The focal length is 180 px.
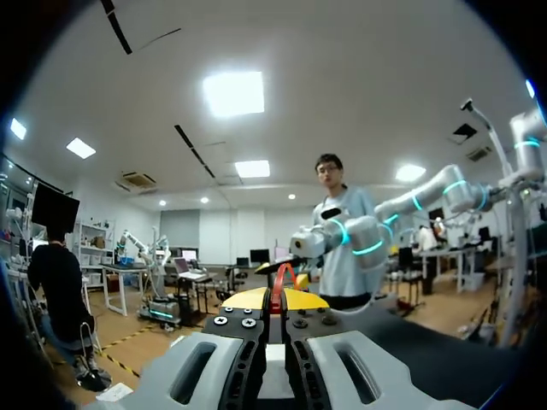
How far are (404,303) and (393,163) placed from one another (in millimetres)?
2759

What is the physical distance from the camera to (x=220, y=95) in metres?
1.505

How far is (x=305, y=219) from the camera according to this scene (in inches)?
205.96

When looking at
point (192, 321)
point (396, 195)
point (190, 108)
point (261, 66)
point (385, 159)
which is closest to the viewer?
point (261, 66)

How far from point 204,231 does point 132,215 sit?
2.390 m

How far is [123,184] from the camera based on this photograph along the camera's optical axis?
313.5 centimetres

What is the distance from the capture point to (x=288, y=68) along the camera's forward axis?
4.346 ft

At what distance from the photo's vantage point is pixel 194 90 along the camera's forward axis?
4.671ft

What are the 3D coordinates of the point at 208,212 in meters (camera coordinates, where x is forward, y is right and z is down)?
(5.200, -2.075, 0.031)

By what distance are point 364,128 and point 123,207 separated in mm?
5888

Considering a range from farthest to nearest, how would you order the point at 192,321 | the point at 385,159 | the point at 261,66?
the point at 385,159, the point at 192,321, the point at 261,66

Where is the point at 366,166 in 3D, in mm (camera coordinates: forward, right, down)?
(3370, 1835, -920)

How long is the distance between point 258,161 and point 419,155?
10.709ft

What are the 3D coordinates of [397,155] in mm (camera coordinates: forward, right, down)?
(2840, 2309, -1091)

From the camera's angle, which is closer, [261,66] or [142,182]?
[261,66]

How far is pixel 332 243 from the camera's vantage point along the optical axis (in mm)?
543

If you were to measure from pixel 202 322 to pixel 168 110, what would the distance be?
2892 millimetres

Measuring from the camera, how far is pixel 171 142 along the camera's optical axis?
2211mm

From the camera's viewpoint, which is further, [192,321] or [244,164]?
[244,164]

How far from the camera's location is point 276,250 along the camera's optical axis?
4584mm

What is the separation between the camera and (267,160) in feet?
10.059

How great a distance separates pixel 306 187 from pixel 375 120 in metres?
2.400

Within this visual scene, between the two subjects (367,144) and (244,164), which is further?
(244,164)
